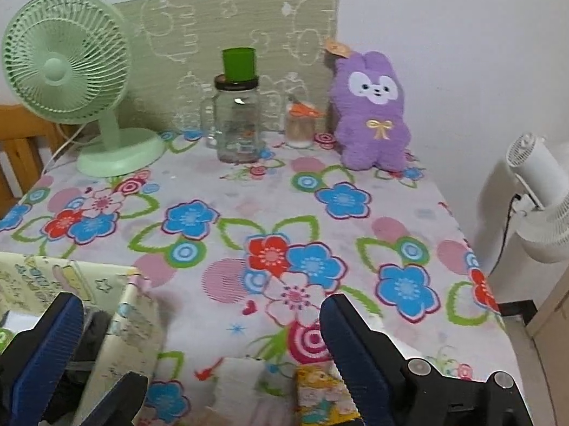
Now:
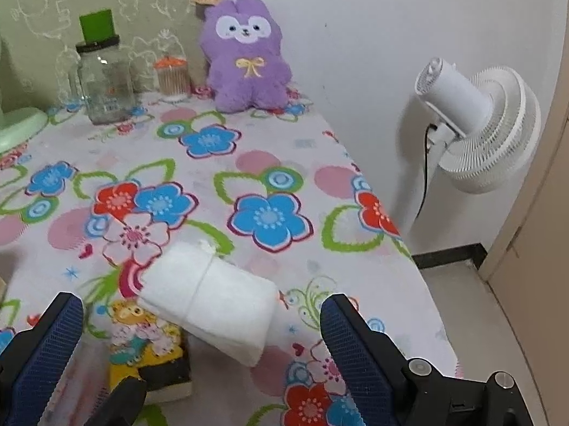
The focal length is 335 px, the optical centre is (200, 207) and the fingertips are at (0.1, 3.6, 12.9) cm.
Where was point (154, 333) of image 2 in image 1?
[336, 395]
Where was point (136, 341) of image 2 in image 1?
[324, 403]
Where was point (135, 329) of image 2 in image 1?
[323, 392]
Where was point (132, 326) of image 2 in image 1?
[320, 389]
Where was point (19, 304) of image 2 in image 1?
[182, 357]
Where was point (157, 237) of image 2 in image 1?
[316, 300]
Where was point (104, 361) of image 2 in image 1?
[282, 417]
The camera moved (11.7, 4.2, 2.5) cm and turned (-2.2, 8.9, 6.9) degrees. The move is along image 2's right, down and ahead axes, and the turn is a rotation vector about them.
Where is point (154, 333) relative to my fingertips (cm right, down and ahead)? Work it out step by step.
In image 1: (336, 395)
Lens distortion: too large to triangulate
Estimated depth ≈ 20.6 cm
Right of the camera ≈ -3.1 cm
Down from the camera ≈ 8.2 cm
Offset = (right, down, depth) - fingertips = (-3.1, 8.2, 20.6) - (0.1, 3.6, 12.9) = (-3.2, 4.6, 7.7) cm
Would the fingertips close on that exact spot? no
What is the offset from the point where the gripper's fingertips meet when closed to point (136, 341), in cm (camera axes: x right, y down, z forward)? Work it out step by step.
In image 1: (324, 403)
Lens distortion: too large to triangulate
Estimated depth ≈ 20.0 cm
Right of the camera ≈ -4.2 cm
Down from the camera ≈ 8.6 cm
Offset = (right, down, depth) - fingertips = (-4.2, 8.6, 20.0) - (0.1, 3.6, 12.9) = (-4.3, 5.0, 7.1) cm
Would the fingertips close on that exact spot? no
